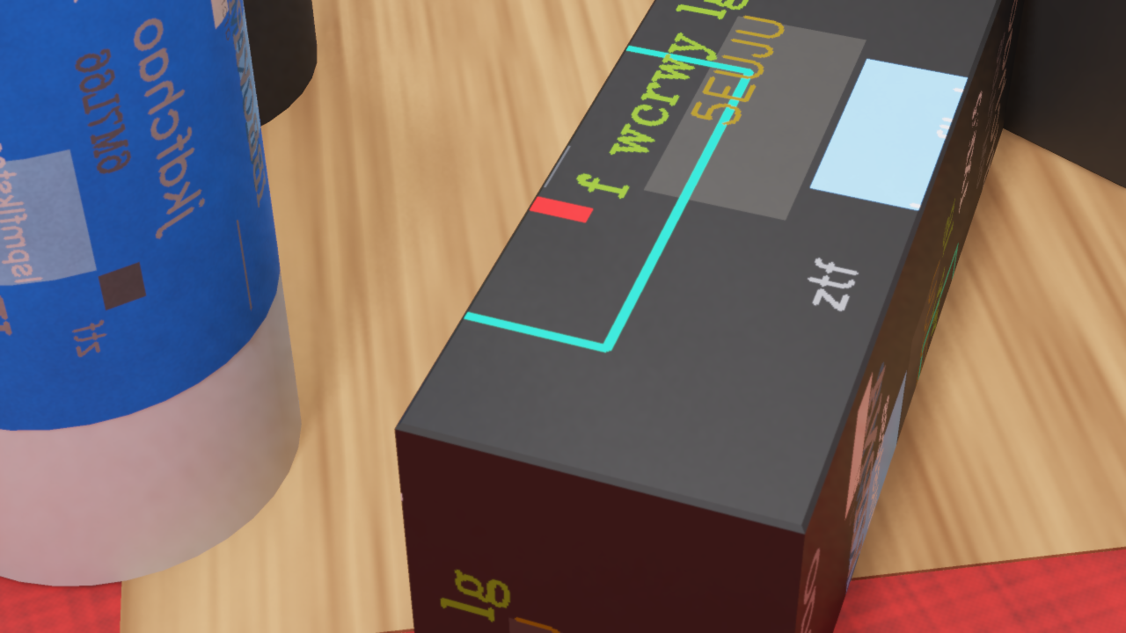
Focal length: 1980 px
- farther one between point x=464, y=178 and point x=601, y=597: point x=464, y=178
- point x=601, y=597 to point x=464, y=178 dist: 0.163 meters
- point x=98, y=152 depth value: 0.301 meters
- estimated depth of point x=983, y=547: 0.364 meters
